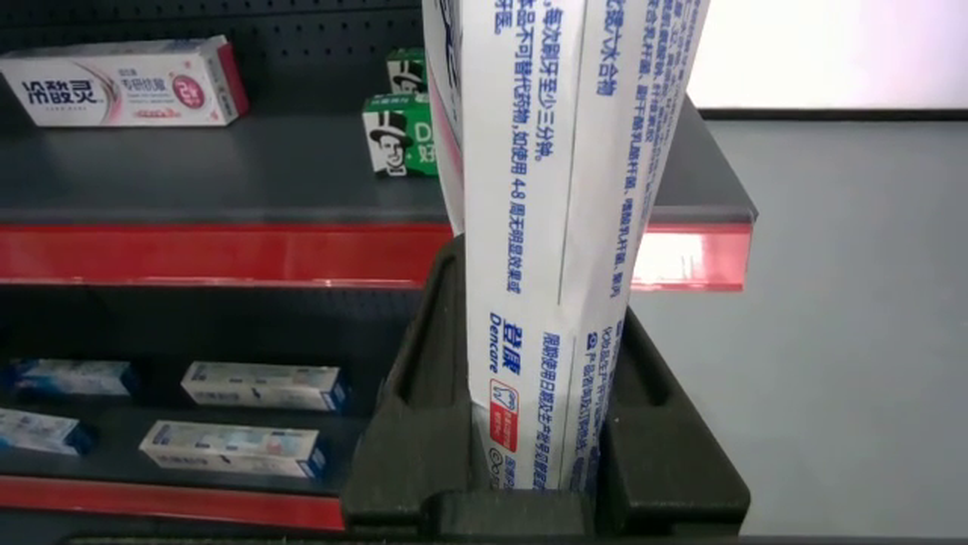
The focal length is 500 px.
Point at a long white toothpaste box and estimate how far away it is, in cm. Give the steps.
Position in the image: (244, 385)
Opposite edges: (182, 382), (345, 389)
Size in pixels = √((345 - 182)² + (389 - 382)²) = 163 px
Real size ≈ 23.2 cm
Distance from the camera = focal length × real size / size in pixels = 500 × 23.2 / 163 = 71.2 cm
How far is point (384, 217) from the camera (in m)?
0.32
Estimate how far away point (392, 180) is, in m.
0.35
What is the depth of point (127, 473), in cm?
65.2
